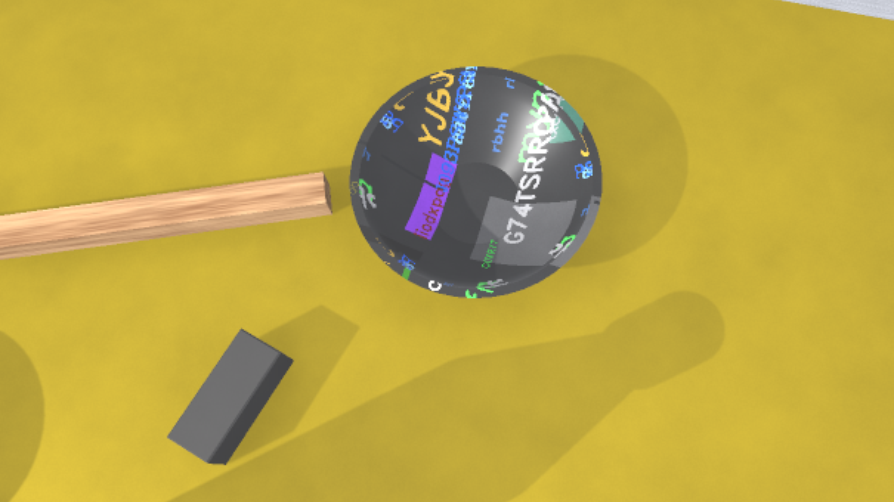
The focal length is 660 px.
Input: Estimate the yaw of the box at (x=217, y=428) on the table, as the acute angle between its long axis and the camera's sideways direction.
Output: 59°
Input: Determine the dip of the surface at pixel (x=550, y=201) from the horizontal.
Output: 39°
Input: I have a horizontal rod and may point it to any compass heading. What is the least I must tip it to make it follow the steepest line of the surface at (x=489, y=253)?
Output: 36°
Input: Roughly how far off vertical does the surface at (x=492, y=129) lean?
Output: 52°
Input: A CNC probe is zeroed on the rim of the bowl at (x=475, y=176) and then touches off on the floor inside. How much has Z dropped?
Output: 2.9cm
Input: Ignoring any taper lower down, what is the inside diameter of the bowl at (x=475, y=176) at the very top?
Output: 10.7cm
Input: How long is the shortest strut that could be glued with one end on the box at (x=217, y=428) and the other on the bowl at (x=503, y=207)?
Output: 6.1cm
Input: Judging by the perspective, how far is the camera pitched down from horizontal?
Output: 70°
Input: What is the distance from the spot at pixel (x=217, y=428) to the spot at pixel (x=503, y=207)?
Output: 16.8cm
